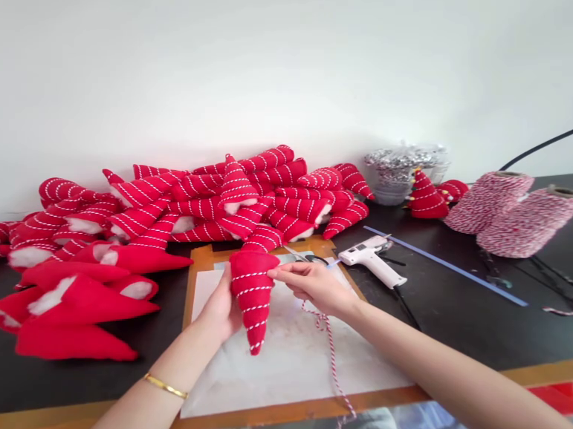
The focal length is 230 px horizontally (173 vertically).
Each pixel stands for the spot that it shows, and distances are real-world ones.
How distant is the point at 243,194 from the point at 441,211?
0.490 meters

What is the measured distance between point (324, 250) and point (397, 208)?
0.337 meters

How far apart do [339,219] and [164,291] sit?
0.424m

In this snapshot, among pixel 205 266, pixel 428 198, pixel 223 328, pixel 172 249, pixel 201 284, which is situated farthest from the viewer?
pixel 428 198

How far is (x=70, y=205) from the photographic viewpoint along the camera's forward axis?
45.3 centimetres

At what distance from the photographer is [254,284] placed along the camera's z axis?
0.312m

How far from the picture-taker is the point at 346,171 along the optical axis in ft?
2.211

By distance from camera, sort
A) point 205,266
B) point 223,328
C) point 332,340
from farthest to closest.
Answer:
point 205,266
point 332,340
point 223,328

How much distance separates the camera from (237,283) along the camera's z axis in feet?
1.038

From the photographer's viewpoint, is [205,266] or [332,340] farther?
[205,266]

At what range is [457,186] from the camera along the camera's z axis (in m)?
0.700

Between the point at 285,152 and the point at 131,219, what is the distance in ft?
1.322

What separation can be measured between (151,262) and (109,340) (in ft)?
0.537

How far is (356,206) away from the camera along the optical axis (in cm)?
58.8

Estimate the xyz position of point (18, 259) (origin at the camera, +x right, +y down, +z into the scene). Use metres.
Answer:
(-0.549, 0.123, 0.407)

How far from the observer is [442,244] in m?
0.571

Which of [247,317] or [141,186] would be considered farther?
[141,186]

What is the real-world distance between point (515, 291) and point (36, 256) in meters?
0.890

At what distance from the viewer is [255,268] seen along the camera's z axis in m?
0.325

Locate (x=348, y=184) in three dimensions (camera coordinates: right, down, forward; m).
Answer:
(0.164, -0.108, 0.675)

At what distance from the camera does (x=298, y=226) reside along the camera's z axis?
0.512 m

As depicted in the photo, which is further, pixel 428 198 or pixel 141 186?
pixel 428 198

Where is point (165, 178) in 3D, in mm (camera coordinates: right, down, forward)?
(-258, -102, 473)
